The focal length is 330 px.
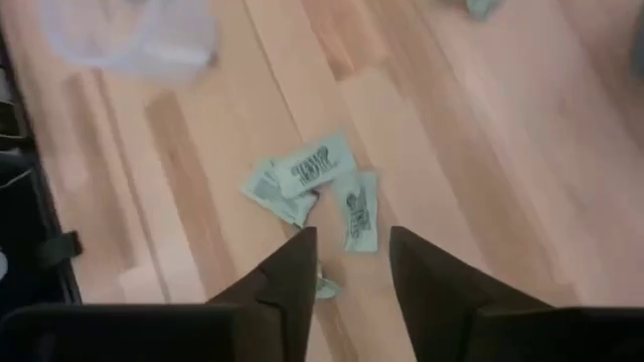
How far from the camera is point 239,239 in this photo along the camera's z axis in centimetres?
29.0

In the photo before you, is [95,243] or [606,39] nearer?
[606,39]

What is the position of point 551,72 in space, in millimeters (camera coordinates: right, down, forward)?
(163, -79, 231)

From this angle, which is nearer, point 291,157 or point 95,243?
point 291,157

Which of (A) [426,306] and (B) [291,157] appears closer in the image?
(A) [426,306]

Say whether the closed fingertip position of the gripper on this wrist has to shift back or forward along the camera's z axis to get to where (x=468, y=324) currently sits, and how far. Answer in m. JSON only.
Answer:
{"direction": "back", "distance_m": 0.049}

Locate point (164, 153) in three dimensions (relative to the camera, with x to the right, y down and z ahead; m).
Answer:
(-0.151, -0.028, 0.309)

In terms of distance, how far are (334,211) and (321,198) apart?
0.015m

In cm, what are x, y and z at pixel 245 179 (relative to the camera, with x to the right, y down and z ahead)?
(-6.9, -0.3, 29.0)

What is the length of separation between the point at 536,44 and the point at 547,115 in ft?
0.170

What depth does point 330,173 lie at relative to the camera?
26.1 cm

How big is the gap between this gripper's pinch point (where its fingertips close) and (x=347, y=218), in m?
0.157

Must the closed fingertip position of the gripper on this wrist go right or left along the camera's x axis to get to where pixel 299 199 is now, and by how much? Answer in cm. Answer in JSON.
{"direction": "left", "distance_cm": 3.0}

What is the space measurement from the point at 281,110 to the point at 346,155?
0.071m

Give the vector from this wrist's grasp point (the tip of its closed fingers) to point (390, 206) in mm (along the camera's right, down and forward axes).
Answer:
(43, 0, 149)

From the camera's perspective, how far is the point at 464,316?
61 millimetres

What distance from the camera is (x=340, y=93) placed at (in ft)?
0.881

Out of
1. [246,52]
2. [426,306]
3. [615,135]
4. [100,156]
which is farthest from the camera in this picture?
[100,156]

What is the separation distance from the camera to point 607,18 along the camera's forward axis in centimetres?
22.3

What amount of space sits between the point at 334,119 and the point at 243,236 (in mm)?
130

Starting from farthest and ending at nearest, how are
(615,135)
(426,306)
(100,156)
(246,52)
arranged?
(100,156) > (246,52) > (615,135) > (426,306)

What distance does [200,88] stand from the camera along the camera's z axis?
0.986 ft

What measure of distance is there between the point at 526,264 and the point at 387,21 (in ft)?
0.697

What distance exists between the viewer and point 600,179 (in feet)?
0.731

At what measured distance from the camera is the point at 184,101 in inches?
11.99

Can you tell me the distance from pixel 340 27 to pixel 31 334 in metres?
0.279

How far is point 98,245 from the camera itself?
330 millimetres
